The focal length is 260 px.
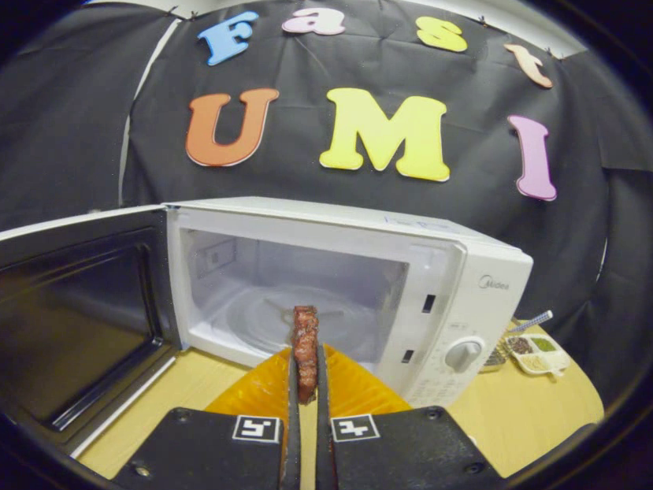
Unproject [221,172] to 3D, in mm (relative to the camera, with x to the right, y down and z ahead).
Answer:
(-298, -242, 657)

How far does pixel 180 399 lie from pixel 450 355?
0.323 m

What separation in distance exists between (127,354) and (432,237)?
0.376 metres

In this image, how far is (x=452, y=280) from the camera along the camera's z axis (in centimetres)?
21.1

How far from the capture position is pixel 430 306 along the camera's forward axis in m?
0.239

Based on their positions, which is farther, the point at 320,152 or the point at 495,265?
the point at 320,152

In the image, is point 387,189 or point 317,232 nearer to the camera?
point 317,232

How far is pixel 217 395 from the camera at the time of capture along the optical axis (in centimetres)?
25.0

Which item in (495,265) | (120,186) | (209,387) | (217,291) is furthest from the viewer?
(120,186)

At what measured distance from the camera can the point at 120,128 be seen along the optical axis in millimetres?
574

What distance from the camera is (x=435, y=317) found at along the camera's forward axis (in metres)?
0.228

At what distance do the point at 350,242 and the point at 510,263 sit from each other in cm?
16.4

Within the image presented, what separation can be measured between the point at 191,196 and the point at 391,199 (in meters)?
0.575

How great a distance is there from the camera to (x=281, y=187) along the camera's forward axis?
0.658 m

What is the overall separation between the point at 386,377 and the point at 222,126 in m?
0.783

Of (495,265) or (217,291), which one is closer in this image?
(495,265)

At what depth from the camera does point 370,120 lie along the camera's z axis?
619 millimetres

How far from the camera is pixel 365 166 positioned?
63.8 centimetres

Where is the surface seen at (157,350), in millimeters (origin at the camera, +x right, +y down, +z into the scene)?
(-225, 165, 259)

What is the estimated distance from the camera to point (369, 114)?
2.022ft

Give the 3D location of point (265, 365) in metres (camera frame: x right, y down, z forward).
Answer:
(-0.029, 0.070, 0.113)

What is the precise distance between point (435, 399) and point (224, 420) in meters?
0.283

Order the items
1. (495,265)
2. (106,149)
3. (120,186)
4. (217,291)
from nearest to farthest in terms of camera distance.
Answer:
1. (495,265)
2. (217,291)
3. (106,149)
4. (120,186)
